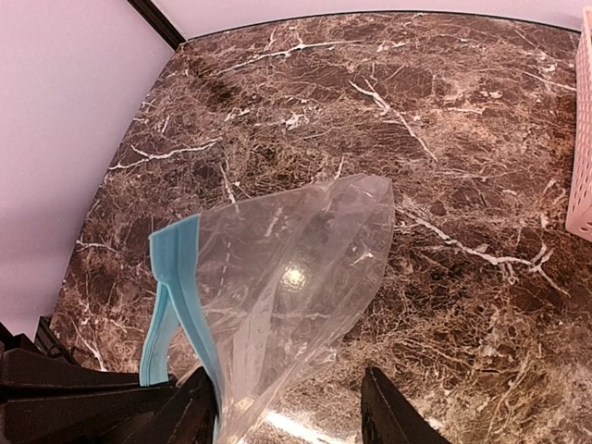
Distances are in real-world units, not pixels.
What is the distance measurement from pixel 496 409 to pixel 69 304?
25.57 inches

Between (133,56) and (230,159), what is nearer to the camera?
(230,159)

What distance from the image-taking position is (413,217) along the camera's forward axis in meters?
0.300

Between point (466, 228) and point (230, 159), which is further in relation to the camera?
point (230, 159)

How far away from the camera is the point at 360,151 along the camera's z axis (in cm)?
35.1

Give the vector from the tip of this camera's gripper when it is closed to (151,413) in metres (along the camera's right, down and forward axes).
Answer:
(-0.058, 0.029, 0.016)

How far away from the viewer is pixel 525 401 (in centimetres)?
19.4

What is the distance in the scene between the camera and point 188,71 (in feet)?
1.883

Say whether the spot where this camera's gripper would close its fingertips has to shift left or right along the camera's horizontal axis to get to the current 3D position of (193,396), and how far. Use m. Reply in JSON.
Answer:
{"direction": "left", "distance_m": 0.026}

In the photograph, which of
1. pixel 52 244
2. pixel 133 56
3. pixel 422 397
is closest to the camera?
pixel 422 397

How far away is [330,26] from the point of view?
1.492ft

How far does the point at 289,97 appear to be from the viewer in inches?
16.80

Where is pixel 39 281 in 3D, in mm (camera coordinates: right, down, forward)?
(-499, 118, 496)

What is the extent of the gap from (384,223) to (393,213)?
0.014 meters

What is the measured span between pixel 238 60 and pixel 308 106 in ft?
0.690

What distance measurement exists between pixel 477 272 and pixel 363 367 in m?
0.139

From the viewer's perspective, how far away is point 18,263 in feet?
1.488

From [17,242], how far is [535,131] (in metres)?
0.818

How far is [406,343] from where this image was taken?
0.858ft

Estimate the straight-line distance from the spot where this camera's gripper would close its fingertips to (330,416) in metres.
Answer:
0.218

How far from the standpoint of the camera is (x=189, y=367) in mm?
340

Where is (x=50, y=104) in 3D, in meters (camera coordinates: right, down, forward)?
(-0.459, -0.230, 0.465)

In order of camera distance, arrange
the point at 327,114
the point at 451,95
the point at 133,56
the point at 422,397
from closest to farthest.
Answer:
1. the point at 422,397
2. the point at 451,95
3. the point at 327,114
4. the point at 133,56

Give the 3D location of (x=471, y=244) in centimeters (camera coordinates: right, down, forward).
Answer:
(17.5, 2.1, 26.7)

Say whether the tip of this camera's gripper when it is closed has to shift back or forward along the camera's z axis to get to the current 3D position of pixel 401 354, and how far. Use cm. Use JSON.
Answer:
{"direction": "forward", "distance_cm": 16.6}

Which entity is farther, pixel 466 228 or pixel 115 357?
pixel 115 357

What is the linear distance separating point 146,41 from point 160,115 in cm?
25.7
